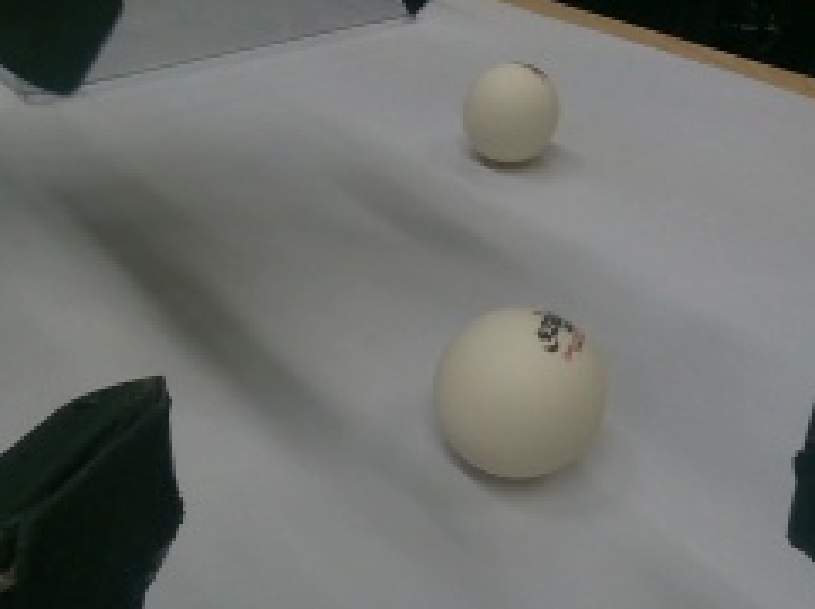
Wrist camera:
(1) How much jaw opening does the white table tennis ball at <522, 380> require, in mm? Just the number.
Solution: 38
